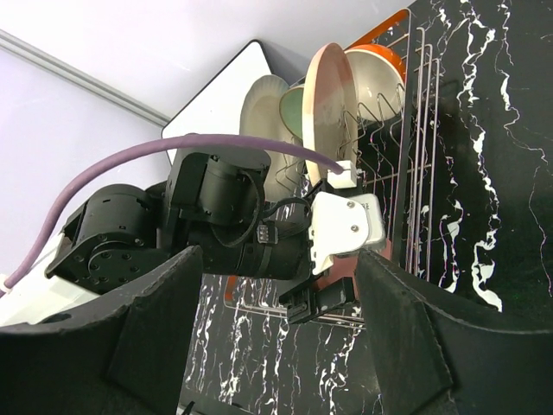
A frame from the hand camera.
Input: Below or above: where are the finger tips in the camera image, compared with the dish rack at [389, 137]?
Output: below
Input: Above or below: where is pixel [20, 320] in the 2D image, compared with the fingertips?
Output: below
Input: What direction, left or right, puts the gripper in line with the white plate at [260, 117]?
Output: left
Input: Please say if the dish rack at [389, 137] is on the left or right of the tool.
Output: right
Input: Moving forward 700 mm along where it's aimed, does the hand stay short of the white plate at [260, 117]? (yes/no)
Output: no
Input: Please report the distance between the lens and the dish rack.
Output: 529 mm
